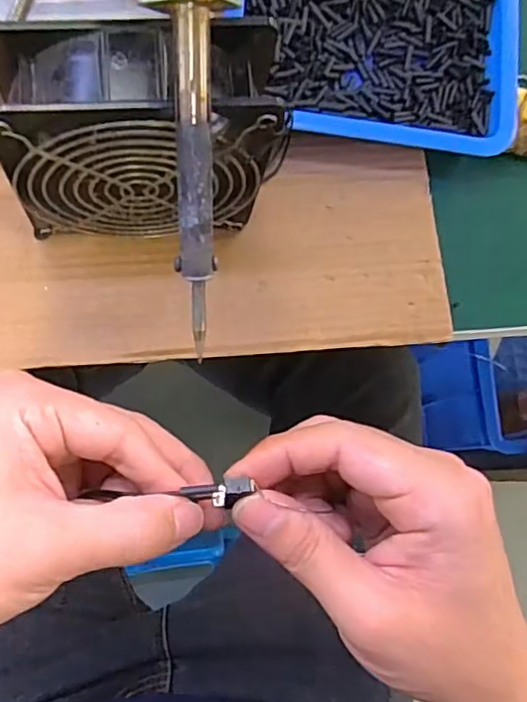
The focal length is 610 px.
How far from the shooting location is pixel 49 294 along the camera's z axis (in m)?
0.328

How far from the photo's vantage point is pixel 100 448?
0.223m

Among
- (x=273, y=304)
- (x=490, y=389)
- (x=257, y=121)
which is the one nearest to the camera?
(x=257, y=121)

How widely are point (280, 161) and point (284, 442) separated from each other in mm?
198

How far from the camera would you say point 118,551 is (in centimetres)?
20.1

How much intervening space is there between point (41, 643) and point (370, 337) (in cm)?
33.0

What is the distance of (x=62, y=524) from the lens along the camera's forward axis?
193 millimetres

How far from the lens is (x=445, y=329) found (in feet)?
1.199

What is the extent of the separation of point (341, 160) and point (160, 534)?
0.256 metres

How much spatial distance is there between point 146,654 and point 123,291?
11.10 inches

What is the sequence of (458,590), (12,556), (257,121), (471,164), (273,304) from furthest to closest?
(471,164)
(273,304)
(257,121)
(458,590)
(12,556)

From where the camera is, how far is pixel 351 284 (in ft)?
1.188

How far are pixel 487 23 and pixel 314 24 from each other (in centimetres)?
10.7

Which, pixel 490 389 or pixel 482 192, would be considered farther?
pixel 490 389

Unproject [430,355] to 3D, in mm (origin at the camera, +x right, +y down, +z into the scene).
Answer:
(247, 10, 963)

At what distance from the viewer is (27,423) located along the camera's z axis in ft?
0.681

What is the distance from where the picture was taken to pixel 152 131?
24.6 centimetres

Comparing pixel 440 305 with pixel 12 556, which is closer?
pixel 12 556

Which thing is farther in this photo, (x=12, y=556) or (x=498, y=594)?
(x=498, y=594)

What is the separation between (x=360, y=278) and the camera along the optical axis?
1.194 feet

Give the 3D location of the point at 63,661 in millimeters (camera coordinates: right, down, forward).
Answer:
(-149, 231, 430)

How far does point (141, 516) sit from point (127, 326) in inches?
5.62

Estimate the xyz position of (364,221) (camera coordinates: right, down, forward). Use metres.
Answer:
(0.057, -0.075, 0.372)
